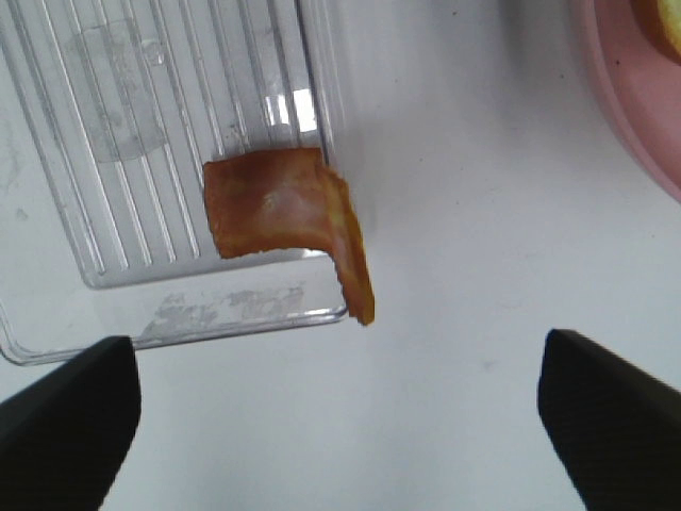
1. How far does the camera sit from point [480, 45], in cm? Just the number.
20.0
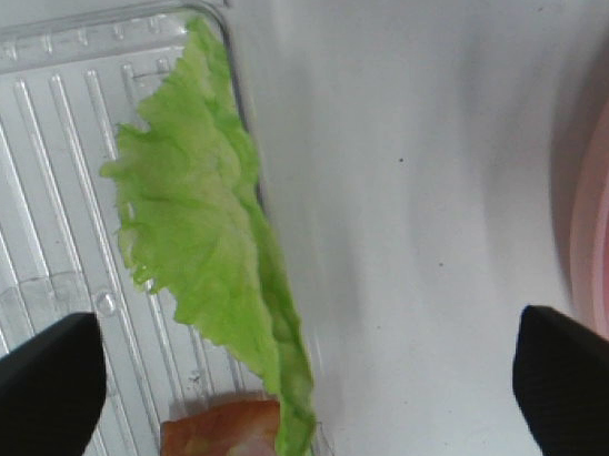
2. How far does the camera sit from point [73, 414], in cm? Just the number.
10.8
